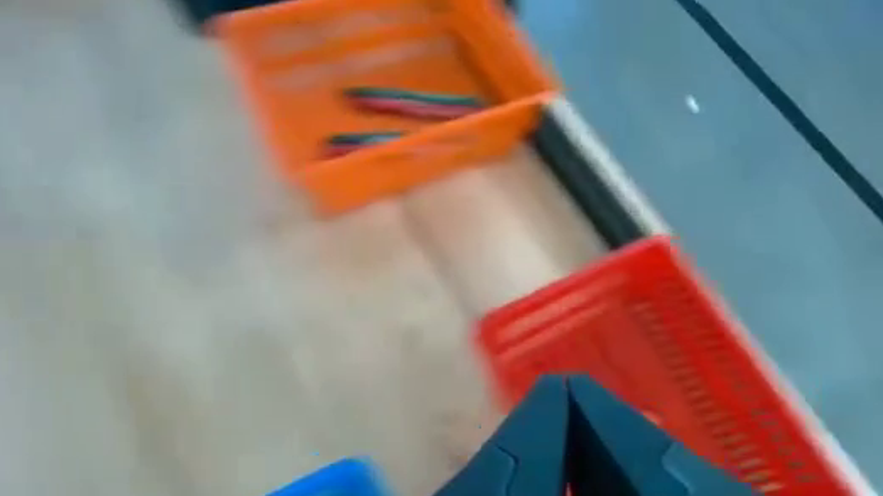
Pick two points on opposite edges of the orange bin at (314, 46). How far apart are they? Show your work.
Physical span ≈ 15.1 cm
Opposite edges: (258, 122), (516, 30)
Span in the image = sqrt((516 - 258)^2 + (122 - 30)^2) = 274 px
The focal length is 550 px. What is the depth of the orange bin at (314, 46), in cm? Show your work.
Distance from the camera = focal length * physical span / span in the image = 550 * 15.1 / 274 = 30.3 cm
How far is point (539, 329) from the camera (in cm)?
27.4
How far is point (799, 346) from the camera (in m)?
1.314
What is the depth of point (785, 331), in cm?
132.5
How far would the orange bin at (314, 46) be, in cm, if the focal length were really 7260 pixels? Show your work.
Distance from the camera = focal length * physical span / span in the image = 7260 * 15.1 / 274 = 400.1 cm
